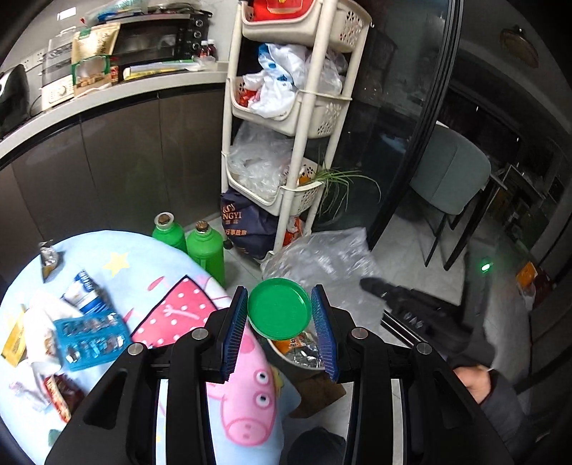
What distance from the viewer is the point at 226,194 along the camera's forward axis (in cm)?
80.7

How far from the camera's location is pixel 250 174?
0.749 m

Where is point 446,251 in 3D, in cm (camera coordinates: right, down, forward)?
(132.7, 9.6, 138.7)

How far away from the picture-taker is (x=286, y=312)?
11.4 cm

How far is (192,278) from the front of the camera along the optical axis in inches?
11.65

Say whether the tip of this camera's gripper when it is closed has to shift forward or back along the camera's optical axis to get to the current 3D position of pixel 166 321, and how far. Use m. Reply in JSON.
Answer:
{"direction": "forward", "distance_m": 0.111}

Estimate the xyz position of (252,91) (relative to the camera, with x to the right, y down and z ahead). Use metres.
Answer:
(-0.092, -0.483, 0.590)

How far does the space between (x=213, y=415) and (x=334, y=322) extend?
0.663 feet

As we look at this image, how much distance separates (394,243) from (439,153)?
680mm

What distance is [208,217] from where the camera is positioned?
3.856 feet

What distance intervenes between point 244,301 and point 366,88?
0.734 meters

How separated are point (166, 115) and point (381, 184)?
0.818m

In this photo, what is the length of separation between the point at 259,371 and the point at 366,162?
0.686 m

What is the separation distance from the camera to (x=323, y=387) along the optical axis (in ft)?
1.628

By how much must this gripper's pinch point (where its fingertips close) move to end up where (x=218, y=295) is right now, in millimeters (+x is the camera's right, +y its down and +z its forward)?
(-84, 42, 154)

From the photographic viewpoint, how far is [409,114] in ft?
1.576

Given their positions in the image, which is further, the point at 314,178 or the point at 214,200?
the point at 214,200

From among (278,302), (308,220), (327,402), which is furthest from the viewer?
(308,220)

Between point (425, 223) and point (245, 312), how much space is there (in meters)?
2.005

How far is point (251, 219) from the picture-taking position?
0.821 metres

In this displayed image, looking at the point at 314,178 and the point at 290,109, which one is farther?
the point at 314,178

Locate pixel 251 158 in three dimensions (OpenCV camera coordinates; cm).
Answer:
(-10.4, -29.6, 75.3)

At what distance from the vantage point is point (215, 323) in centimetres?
8.7

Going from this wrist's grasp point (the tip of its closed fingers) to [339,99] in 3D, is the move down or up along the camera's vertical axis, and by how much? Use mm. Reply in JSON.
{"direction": "up", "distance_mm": 424}

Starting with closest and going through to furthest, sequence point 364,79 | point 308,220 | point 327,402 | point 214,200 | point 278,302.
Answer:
point 278,302 → point 327,402 → point 364,79 → point 308,220 → point 214,200

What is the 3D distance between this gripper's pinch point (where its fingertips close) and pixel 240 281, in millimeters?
878

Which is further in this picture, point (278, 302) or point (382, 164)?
point (382, 164)
